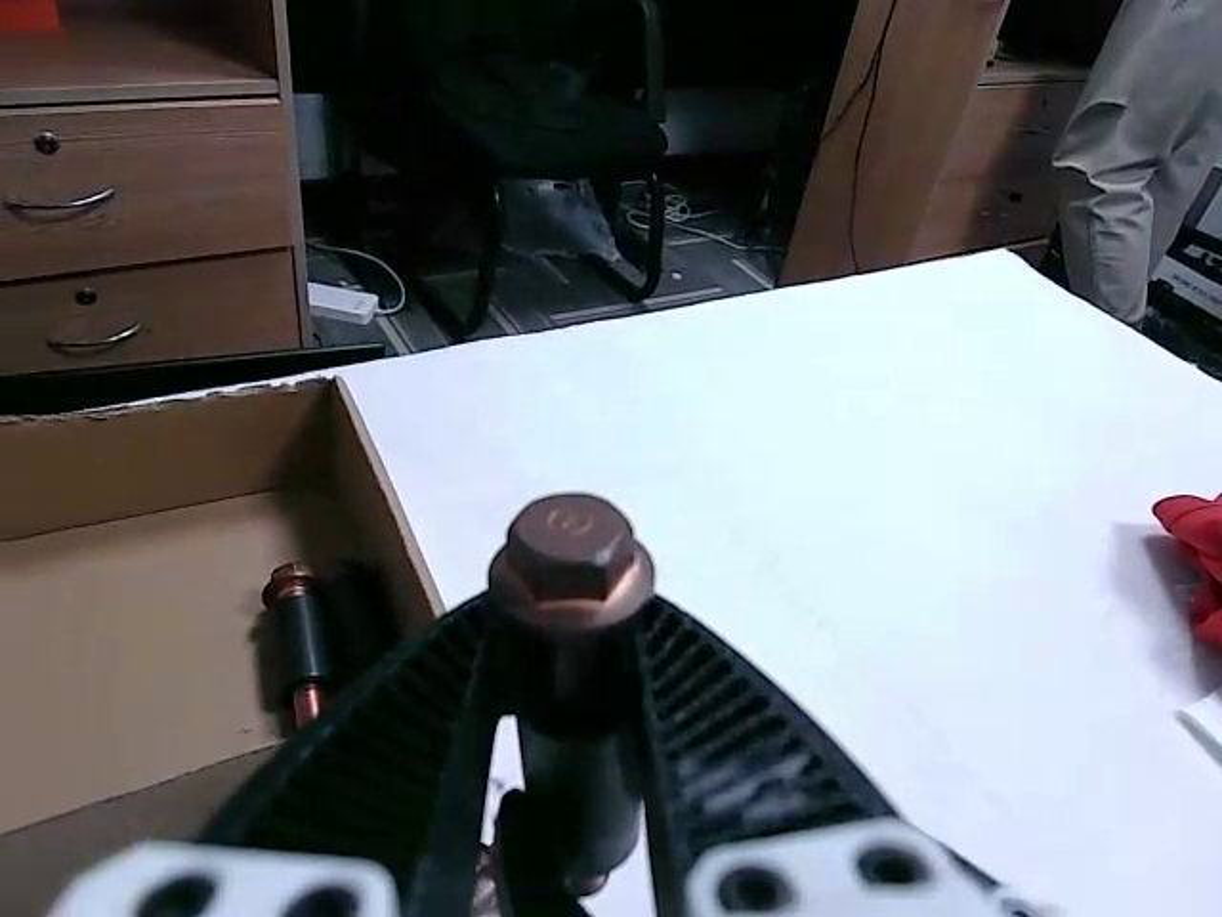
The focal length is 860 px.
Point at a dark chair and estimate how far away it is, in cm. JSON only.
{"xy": [554, 136], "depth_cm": 160.4}
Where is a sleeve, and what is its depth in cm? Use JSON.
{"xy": [296, 642], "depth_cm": 28.0}
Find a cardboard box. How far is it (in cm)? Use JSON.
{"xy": [172, 459], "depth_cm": 32.3}
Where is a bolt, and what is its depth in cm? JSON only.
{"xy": [569, 558], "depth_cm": 11.1}
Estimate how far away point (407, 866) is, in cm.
7.9
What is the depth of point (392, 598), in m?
0.298
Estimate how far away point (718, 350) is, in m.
0.494
